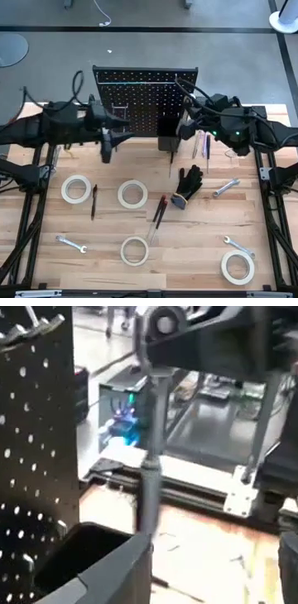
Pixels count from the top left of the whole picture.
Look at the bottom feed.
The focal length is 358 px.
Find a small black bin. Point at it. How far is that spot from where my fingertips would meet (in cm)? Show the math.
Where the fingertips would meet: pixel (220, 550), depth ≈ 11.0 cm
Small black bin: pixel (81, 551), depth ≈ 34.5 cm
Ahead = object depth − fingertip depth = 34.5 − 11.0 = 23.5 cm
Right of the fingertips ≈ -11.3 cm
Down from the fingertips ≈ 4.3 cm
Straight-line distance = √(ahead² + right² + down²) = √(23.5² + (-11.3)² + 4.3²) = 26.4 cm
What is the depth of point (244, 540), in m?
0.68
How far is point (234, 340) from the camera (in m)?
0.23
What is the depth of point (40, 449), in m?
0.27
